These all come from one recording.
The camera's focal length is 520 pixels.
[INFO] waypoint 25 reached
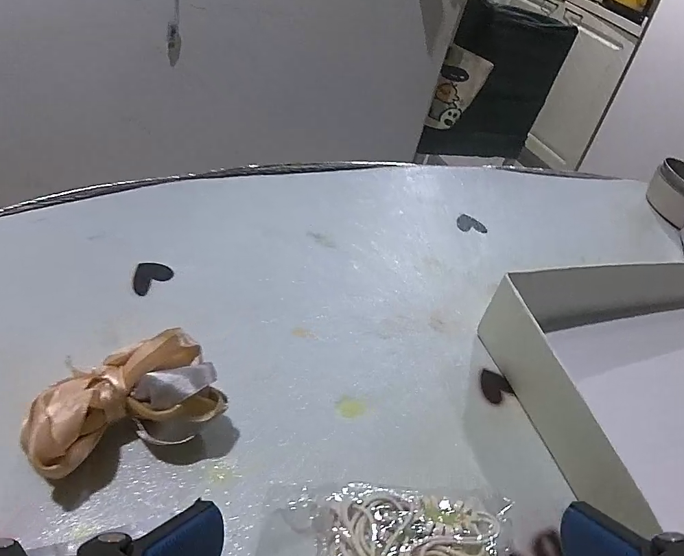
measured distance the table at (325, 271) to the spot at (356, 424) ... 11.9 centimetres.
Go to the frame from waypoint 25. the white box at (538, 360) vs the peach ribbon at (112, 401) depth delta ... 5.1 centimetres.
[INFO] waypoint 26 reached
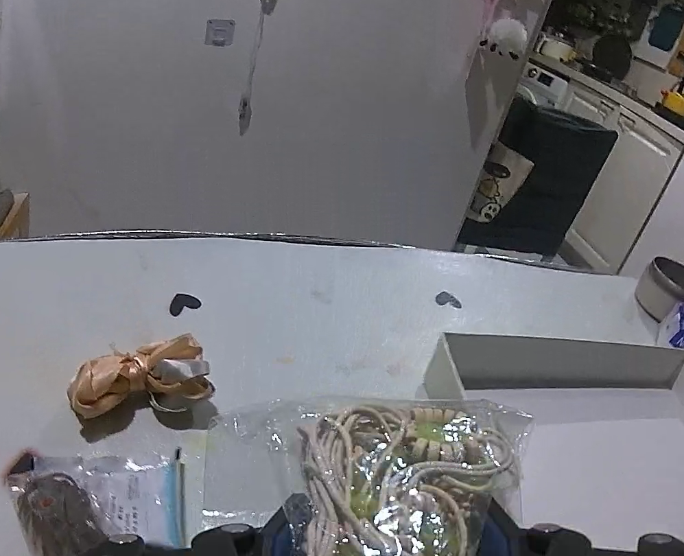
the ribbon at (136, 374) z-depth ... 31.9 centimetres.
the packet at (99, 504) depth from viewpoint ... 25.5 centimetres.
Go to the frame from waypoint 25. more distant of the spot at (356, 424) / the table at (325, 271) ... The table at (325, 271).
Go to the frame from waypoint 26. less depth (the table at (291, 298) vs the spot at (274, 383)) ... The spot at (274, 383).
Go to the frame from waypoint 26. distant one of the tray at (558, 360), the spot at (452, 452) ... The tray at (558, 360).
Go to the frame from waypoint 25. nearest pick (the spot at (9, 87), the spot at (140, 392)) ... The spot at (140, 392).
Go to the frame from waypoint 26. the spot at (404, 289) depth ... 51.1 centimetres.
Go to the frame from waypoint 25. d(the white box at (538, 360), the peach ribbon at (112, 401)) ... 21.9 centimetres.
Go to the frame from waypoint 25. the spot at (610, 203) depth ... 53.3 centimetres.
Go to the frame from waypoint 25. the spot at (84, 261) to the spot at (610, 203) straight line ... 53.0 centimetres.
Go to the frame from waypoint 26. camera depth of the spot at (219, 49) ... 95.1 centimetres.
